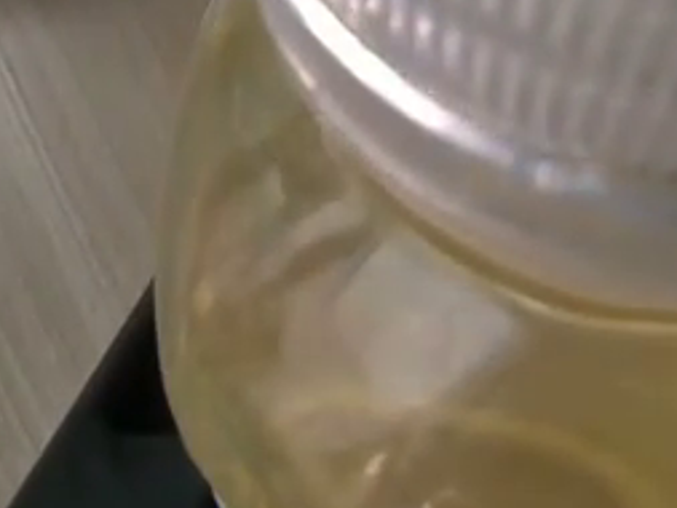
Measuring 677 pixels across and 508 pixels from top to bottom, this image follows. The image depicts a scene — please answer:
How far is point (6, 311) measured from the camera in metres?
0.374

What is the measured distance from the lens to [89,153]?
41.4 centimetres

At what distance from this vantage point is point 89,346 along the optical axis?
0.384 meters

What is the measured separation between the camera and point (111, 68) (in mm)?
435

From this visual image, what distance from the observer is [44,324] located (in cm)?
37.8

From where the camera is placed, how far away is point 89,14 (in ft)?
1.441

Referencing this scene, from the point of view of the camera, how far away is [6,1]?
0.422 m
